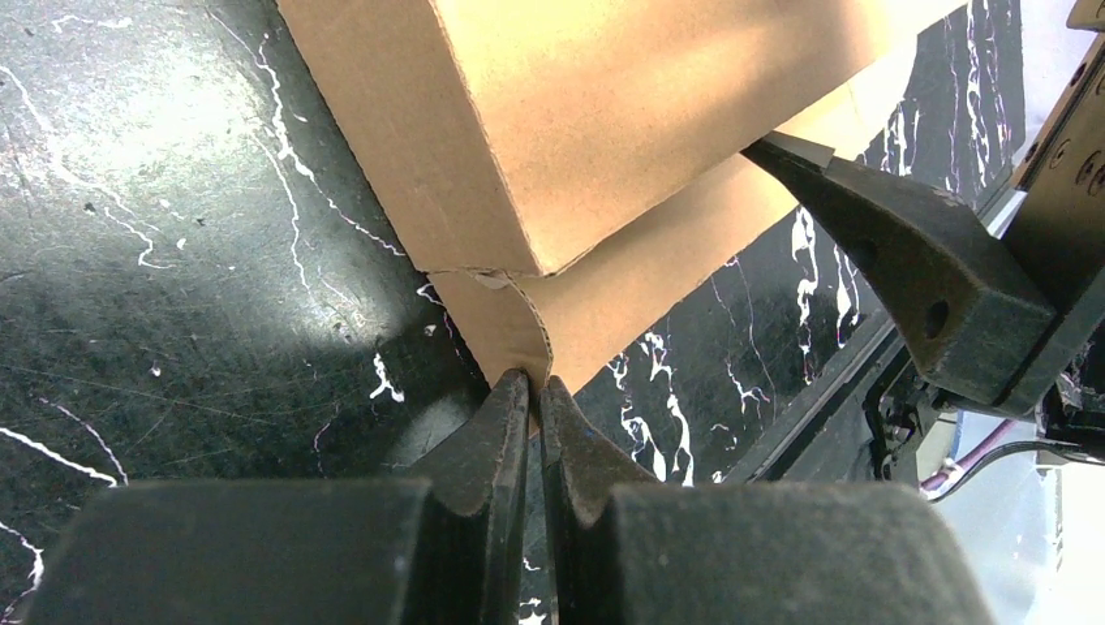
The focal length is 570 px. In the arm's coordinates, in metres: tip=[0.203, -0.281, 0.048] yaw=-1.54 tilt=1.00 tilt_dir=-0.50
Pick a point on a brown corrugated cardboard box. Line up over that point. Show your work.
Brown corrugated cardboard box: pixel (534, 113)
Going straight down, the gripper lands at: (468, 369)
Offset right in the image ≈ -0.023 m, after correcting for the viewing angle (in raw pixels, the point is right of the landing spot)
Offset up in the image ≈ 0.059 m
Image right, in the arm's axes = (cos(yaw), sin(yaw)) = (cos(-1.54), sin(-1.54)) = (0.031, -1.000)
Image up, in the arm's axes = (-sin(yaw), cos(yaw)) = (1.000, 0.031)
Move = offset right × image right + offset up × image up = -0.023 × (0.031, -1.000) + 0.059 × (1.000, 0.031) = (0.058, 0.025) m
Goal = tip + move = (0.203, -0.281) + (0.058, 0.025) = (0.261, -0.256) m
Distance to move = √(0.058² + 0.025²) = 0.063 m
Already lined up (within 0.02 m)? 0.063 ≥ 0.02, so no
